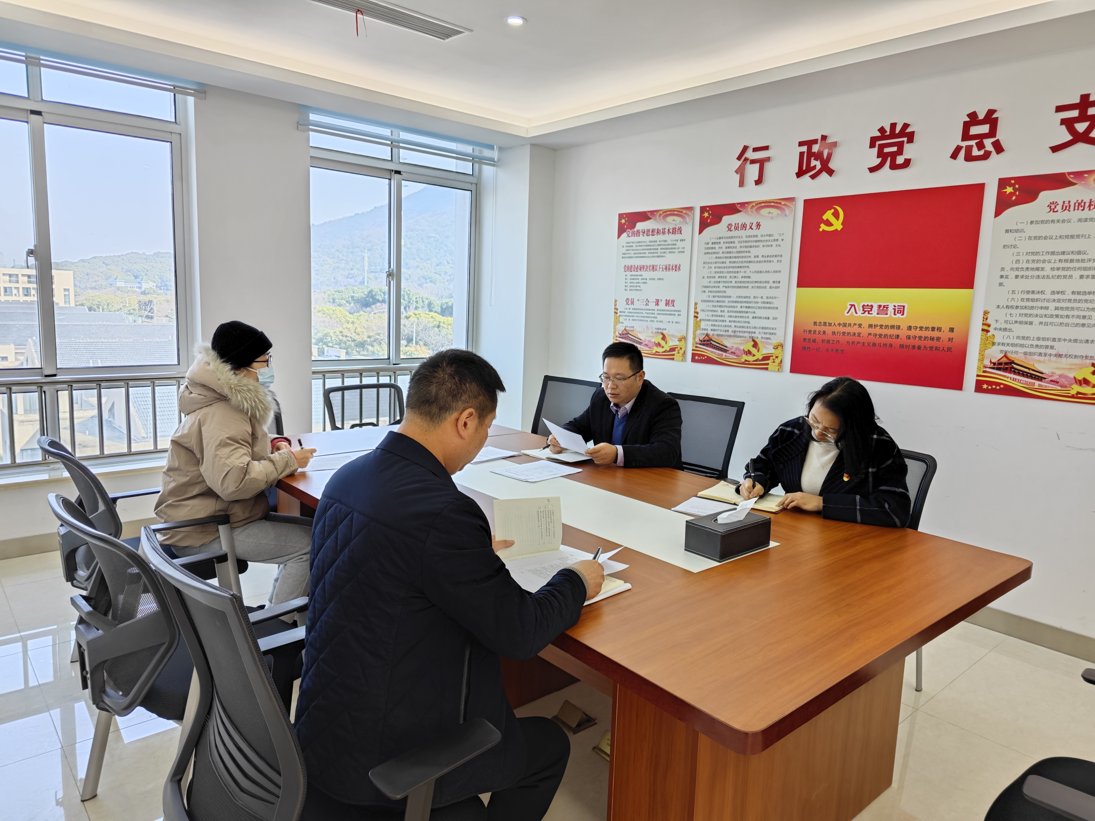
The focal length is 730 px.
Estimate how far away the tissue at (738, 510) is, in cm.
200.0
